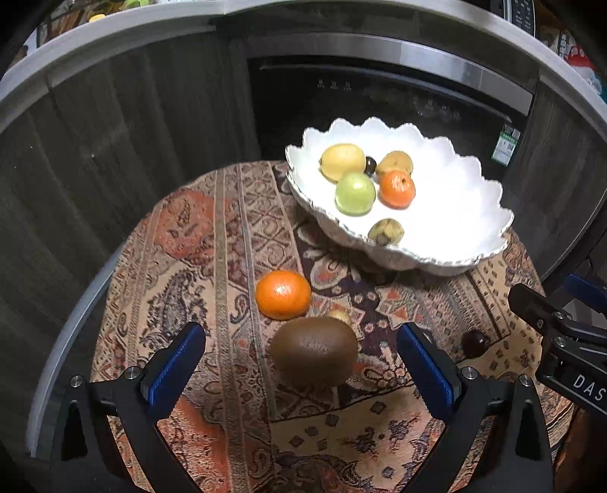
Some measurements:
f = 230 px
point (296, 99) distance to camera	42 cm
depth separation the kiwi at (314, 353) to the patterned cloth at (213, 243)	12 cm
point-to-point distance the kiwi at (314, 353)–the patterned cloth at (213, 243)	18 cm
